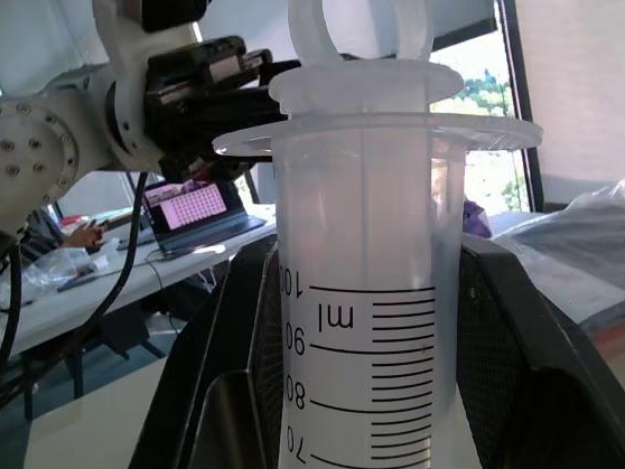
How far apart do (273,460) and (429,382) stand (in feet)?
0.096

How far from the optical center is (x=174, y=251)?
114.7cm

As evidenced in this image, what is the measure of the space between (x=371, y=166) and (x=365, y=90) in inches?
0.49

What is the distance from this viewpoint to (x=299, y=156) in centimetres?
7.6

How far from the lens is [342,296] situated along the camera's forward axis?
0.075 meters

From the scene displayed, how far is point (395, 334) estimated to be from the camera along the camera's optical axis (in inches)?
2.96

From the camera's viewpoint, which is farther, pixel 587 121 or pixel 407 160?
pixel 587 121

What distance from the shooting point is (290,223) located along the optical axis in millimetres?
80

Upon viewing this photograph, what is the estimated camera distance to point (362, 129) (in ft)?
0.232

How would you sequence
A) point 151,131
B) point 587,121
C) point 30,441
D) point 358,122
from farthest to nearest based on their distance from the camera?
point 587,121 → point 30,441 → point 151,131 → point 358,122

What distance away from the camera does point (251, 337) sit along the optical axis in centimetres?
6.3

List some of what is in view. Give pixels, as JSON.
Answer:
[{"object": "whitish plunger", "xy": [360, 20]}]

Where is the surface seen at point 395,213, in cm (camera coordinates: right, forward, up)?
(1.4, 7.3, 0.3)

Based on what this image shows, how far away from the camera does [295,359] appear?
8.2 cm

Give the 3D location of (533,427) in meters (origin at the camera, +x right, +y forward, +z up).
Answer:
(0.031, 0.062, -0.027)

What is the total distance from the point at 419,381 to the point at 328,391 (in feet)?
0.053

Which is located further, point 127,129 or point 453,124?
point 127,129
